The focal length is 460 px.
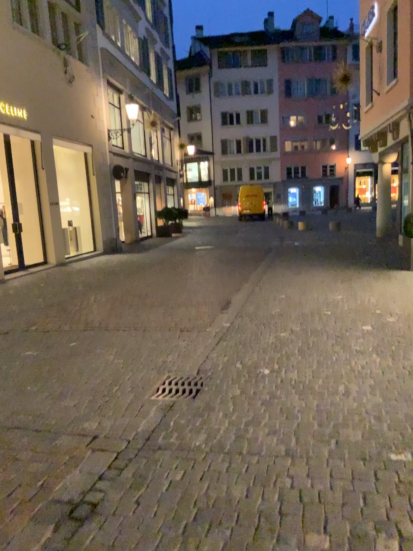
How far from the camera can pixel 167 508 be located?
2.11 meters

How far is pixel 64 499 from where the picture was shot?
2.24 meters

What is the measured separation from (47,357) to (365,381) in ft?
9.50

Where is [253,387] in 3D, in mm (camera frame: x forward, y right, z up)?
(3449, 365, -893)

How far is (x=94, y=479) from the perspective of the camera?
7.82ft

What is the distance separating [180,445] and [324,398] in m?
1.09

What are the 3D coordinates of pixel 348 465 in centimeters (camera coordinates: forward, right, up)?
(233, 73, -100)

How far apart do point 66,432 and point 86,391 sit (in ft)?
2.11

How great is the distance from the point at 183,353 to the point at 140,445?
1741 mm

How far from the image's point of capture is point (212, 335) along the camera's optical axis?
16.1 ft

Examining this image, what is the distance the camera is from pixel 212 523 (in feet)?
6.51

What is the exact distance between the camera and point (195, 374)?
3.82 meters

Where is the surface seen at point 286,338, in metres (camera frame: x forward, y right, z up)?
(4.62, 0.82, -0.69)

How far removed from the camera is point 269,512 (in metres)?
2.03

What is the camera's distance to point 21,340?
197 inches

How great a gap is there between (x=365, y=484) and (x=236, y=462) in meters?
0.65

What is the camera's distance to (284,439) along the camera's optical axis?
8.66ft
